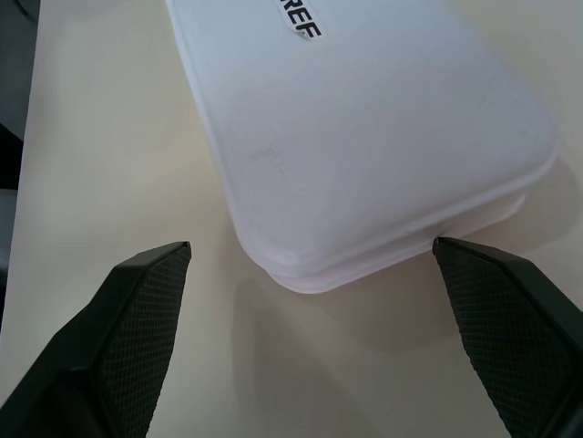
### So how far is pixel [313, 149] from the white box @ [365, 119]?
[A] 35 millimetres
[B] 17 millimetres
[B]

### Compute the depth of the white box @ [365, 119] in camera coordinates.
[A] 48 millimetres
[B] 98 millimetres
[B]

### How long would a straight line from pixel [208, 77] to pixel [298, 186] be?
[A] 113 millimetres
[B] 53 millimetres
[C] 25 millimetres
[B]

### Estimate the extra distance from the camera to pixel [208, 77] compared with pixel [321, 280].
20 millimetres

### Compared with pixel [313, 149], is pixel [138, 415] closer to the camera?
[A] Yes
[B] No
[A]

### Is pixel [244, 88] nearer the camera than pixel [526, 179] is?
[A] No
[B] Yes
[A]

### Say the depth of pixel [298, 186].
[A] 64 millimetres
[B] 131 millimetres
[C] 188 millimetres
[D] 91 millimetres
[D]

